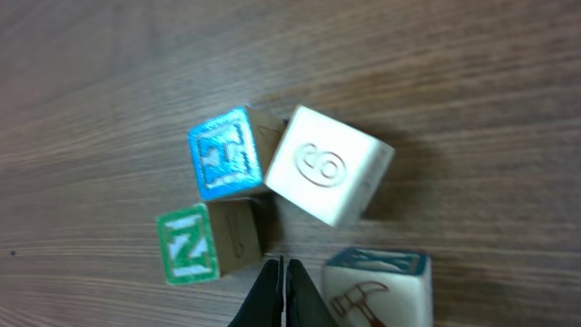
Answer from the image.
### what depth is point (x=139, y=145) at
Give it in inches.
Roughly 7.2 in from the viewpoint.

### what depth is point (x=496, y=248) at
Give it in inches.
About 3.9 in from the camera.

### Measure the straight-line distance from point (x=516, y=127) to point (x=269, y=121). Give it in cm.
I'd say 8.5 cm.

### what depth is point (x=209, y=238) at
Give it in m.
0.116 m from the camera.

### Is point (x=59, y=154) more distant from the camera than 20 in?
No.

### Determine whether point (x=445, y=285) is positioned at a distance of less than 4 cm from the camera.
No.

